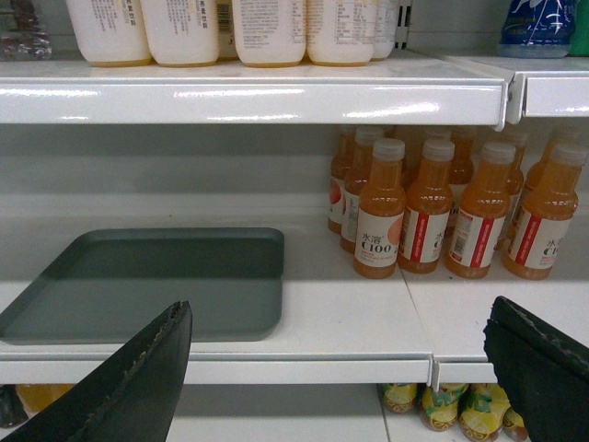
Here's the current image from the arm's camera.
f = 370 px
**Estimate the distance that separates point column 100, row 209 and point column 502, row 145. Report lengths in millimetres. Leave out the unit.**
678

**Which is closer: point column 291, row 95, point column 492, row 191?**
point column 291, row 95

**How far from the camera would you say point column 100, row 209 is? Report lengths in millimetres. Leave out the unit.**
692

